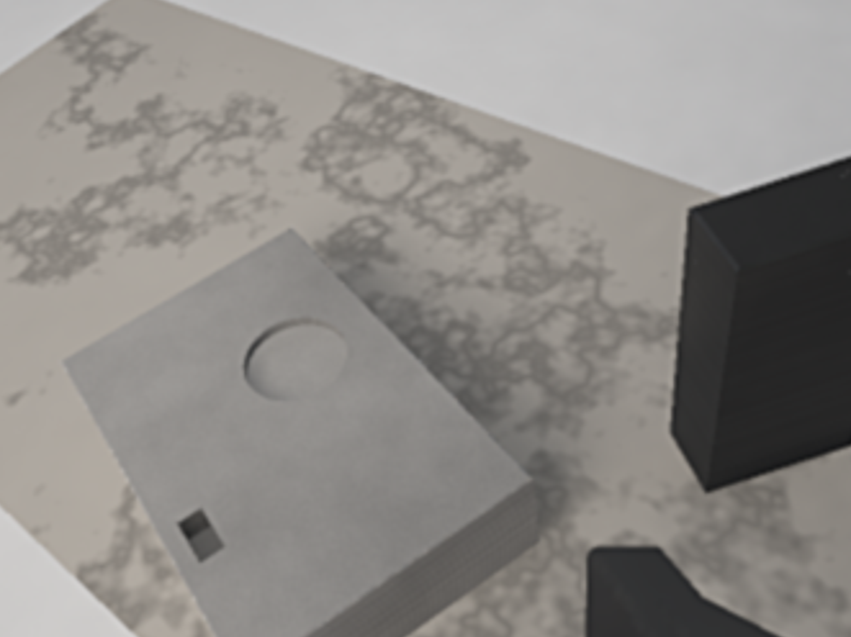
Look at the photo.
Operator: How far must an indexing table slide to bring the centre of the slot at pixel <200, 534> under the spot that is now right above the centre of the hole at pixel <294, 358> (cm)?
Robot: 6 cm
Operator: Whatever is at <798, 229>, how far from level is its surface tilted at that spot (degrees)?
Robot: 0°
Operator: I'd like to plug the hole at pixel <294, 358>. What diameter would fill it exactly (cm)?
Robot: 3 cm
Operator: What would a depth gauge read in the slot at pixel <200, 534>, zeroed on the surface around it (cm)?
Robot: 1 cm
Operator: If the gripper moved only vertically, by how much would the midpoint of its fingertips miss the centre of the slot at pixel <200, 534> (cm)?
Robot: 8 cm
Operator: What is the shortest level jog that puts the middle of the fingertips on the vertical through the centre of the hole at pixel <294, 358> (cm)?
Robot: 13 cm
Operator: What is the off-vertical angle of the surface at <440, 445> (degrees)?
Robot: 90°
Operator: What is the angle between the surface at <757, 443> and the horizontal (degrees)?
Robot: 90°
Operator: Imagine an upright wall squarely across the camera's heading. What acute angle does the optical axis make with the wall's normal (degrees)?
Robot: 48°
